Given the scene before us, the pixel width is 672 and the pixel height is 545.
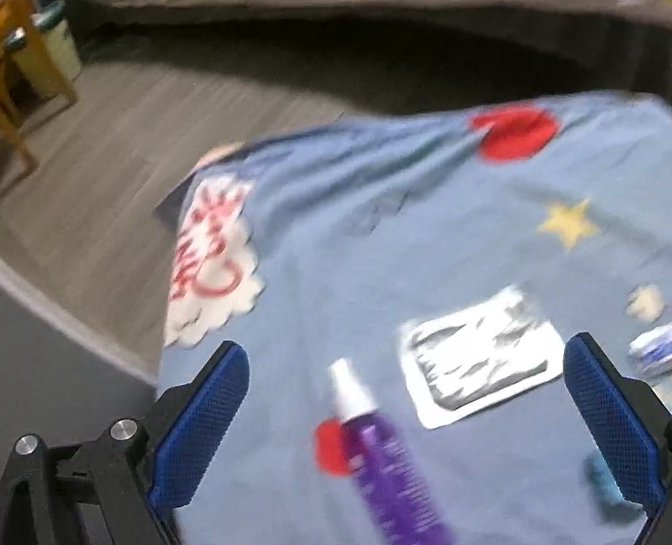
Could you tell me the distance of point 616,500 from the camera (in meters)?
0.172

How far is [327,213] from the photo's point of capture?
1.013ft

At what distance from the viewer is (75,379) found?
20.7 cm

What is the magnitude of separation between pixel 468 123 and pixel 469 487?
288 millimetres

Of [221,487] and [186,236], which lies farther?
[186,236]

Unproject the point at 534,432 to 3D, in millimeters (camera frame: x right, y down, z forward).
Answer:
(115, 102, 211)

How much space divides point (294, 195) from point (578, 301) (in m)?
0.228

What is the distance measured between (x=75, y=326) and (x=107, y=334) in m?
0.422

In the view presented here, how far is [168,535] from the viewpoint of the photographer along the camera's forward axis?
0.053m

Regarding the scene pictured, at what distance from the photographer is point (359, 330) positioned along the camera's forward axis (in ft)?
0.863

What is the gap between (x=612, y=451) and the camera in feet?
0.224

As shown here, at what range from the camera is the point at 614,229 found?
265mm

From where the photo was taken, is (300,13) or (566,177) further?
(300,13)

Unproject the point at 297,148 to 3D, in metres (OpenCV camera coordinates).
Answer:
(-0.035, -0.106, 0.338)

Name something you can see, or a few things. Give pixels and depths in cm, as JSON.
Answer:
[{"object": "silver wrapper", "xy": [481, 356], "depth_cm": 23.8}]

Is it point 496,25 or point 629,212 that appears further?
point 496,25

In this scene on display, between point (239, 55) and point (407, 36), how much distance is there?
0.426 m

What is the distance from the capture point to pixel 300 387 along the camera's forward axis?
246 millimetres
